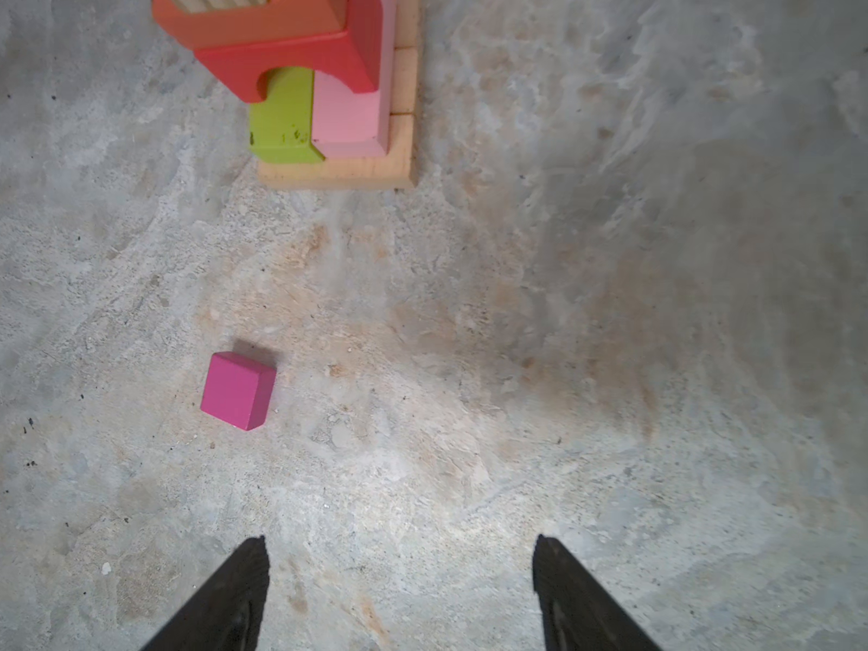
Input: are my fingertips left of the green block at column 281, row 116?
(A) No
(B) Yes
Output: (A) No
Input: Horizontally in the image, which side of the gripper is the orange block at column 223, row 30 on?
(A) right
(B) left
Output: (B) left
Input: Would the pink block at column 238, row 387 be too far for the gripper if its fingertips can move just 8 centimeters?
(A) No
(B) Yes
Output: (B) Yes
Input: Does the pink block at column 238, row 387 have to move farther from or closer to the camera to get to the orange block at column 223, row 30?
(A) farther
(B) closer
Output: (B) closer
